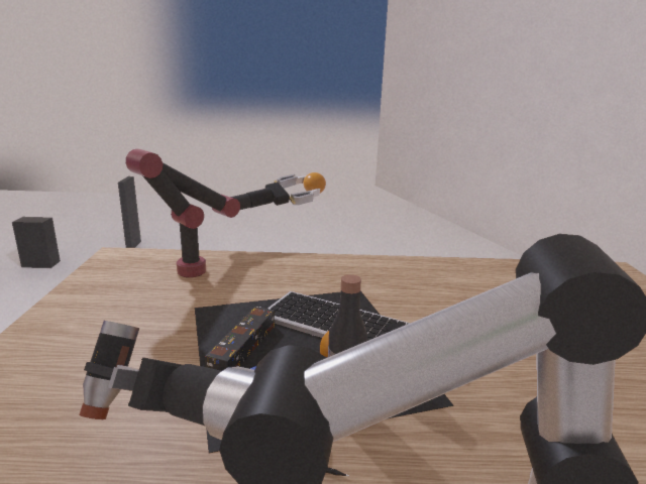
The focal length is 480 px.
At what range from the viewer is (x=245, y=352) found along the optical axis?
0.897 m

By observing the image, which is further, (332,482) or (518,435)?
(518,435)

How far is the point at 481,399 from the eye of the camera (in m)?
0.817

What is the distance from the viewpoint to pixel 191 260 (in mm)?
1228

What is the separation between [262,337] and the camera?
965 millimetres

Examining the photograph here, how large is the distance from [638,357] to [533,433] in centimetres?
59.7

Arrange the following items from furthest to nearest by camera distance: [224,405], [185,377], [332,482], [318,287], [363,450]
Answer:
[318,287] → [363,450] → [332,482] → [185,377] → [224,405]

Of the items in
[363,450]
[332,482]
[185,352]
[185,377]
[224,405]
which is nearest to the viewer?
[224,405]

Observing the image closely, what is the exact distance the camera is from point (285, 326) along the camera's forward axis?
101.4 centimetres

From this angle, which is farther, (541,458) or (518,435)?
(518,435)

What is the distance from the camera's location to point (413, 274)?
129.0 cm

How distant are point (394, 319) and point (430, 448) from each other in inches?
13.86

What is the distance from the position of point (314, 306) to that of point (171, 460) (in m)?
0.472

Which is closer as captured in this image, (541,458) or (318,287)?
(541,458)

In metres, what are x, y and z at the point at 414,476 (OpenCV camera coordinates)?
(0.126, 0.324, 0.661)

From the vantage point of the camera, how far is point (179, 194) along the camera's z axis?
1.150m

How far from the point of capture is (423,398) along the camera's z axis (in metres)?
0.408

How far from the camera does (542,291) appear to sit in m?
0.412

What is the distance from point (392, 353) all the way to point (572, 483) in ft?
0.773

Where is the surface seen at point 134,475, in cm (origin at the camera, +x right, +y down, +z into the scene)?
(-25.5, 31.7, 64.9)

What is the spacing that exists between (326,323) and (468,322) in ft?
2.009

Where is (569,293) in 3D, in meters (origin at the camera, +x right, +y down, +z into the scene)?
(0.205, 0.043, 0.397)

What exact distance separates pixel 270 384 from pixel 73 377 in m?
0.604
